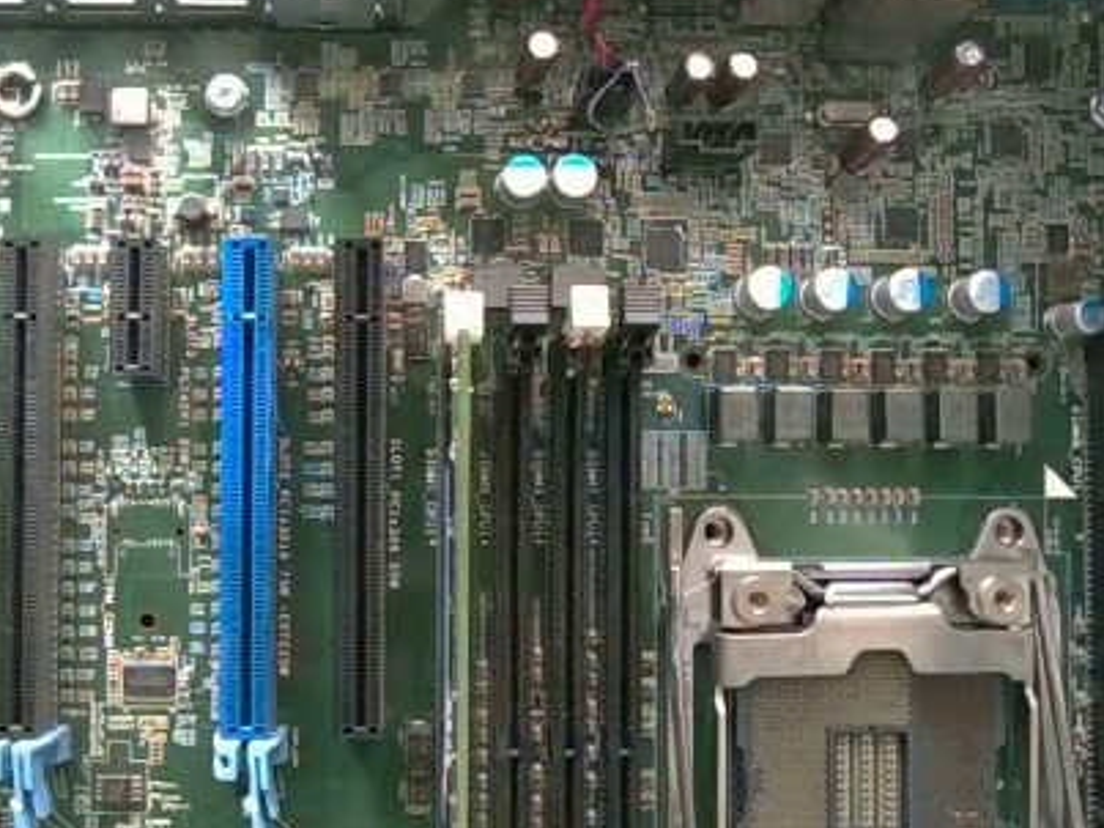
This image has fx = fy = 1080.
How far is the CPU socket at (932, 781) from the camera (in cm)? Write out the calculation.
Actual size: about 7.6 cm
Edges: (672, 781), (1075, 781)
Size in the image = 1075 - 672 = 403 px
Distance from the camera = focal length * actual size / size in the image = 1080 * 7.6 / 403 = 20.4 cm
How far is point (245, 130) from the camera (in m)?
0.205
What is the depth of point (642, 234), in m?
0.206
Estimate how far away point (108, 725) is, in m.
0.201
